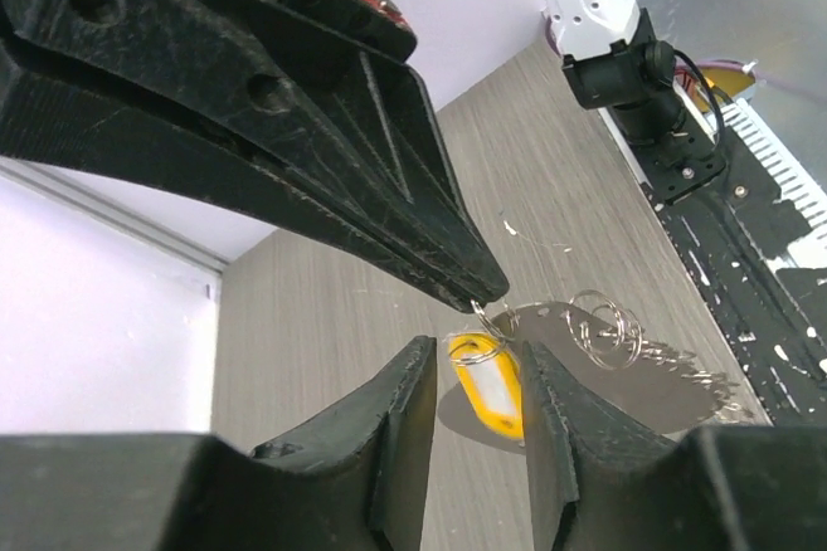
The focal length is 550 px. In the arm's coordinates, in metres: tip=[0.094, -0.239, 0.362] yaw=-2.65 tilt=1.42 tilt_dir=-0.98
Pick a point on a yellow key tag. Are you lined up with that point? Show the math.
Yellow key tag: pixel (487, 367)
Going straight down, the gripper lands at: (746, 503)
Gap right in the picture: about -0.010 m
Gap up in the picture: about 0.004 m
Picture right, in the arm's axes = (cos(yaw), sin(yaw)) = (cos(-2.65), sin(-2.65)) = (-0.882, -0.472)
Picture up, in the arm's axes = (-sin(yaw), cos(yaw)) = (0.472, -0.882)
Move = gap right * picture right + gap up * picture up = -0.010 * (-0.882, -0.472) + 0.004 * (0.472, -0.882) = (0.011, 0.001) m
Target = tip + move = (0.094, -0.239) + (0.011, 0.001) = (0.105, -0.238) m
Length of the move = sqrt(0.011^2 + 0.001^2) = 0.011 m
Lined up (within 0.02 m)? 0.011 < 0.02, so yes
